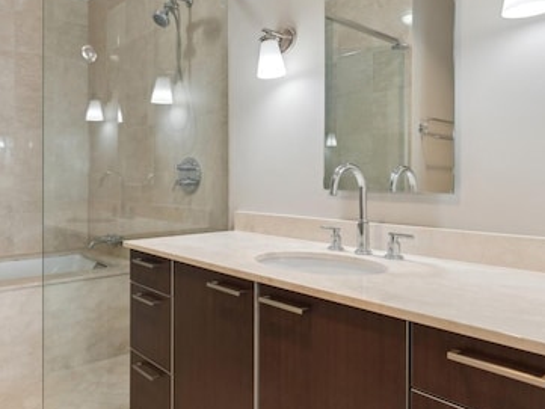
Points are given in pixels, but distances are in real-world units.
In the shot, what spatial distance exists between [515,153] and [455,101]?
24cm

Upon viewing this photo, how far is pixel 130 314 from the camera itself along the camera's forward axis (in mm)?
1857

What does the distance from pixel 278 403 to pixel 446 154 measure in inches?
38.3

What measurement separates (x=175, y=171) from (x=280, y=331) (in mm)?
1117

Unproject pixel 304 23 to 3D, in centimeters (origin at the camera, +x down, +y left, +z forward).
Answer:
(-82, -13, 197)

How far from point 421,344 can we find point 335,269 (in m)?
0.70

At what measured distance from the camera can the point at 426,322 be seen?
37.5 inches

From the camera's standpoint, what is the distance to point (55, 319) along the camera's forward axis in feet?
5.77

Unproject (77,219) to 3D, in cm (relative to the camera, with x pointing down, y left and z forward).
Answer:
(7, 86, 176)

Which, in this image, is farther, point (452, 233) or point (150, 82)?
point (150, 82)

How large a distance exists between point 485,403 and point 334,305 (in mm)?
343

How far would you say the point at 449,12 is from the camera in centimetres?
152

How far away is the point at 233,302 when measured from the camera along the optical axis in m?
1.37

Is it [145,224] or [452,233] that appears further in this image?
[145,224]

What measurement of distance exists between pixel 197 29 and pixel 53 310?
1.54m

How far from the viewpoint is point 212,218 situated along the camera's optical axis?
2.25 metres

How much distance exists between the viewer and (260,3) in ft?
6.97

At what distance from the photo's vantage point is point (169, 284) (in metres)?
1.62

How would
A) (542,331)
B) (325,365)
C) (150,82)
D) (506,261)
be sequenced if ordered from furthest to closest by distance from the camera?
(150,82), (506,261), (325,365), (542,331)

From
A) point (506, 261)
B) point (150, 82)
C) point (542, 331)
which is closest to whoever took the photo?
point (542, 331)

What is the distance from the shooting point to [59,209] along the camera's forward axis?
5.58ft

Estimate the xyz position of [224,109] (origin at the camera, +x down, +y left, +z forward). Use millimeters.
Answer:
(-519, 273, 2295)

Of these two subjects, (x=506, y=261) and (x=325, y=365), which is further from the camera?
(x=506, y=261)
